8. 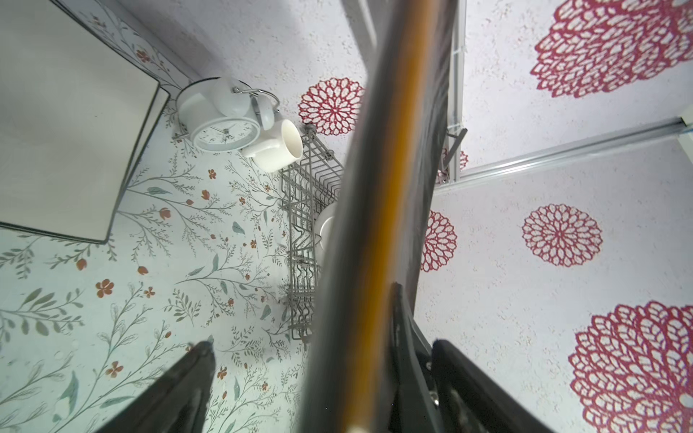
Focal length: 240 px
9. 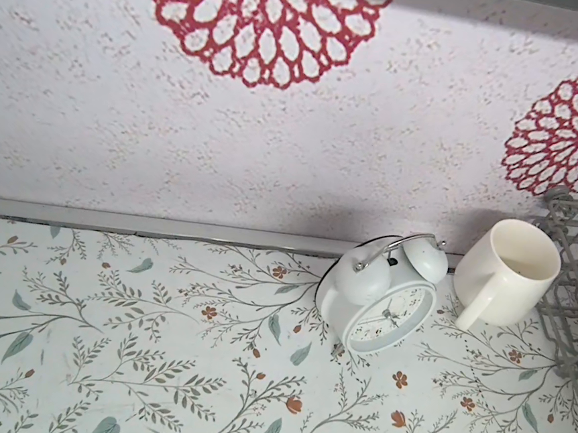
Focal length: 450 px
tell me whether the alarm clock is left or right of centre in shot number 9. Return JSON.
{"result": "right"}
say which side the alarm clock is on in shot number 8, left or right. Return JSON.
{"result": "left"}
